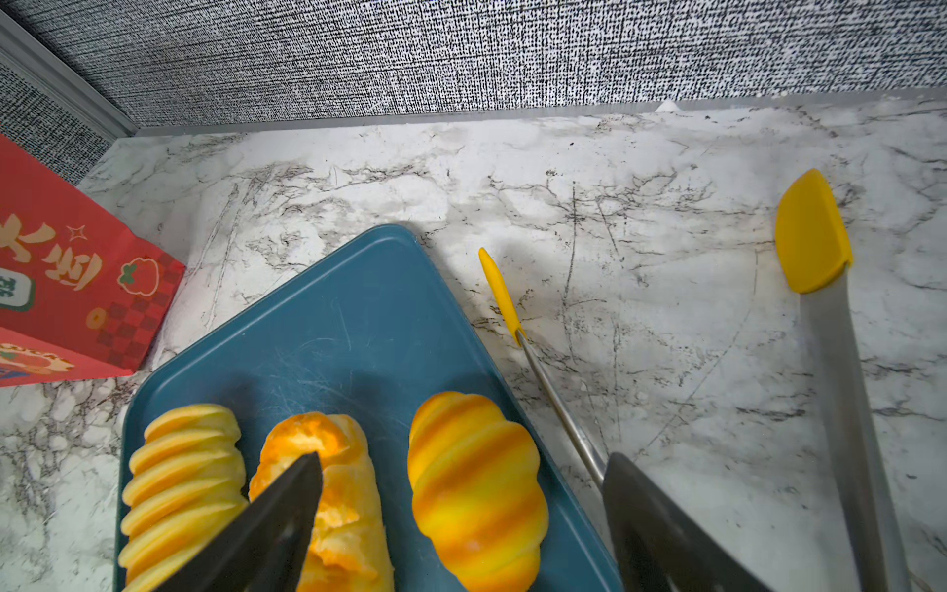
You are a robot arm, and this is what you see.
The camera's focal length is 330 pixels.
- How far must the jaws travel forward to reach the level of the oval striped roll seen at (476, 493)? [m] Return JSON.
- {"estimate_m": 0.030}
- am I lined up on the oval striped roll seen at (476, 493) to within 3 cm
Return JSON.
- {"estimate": false}
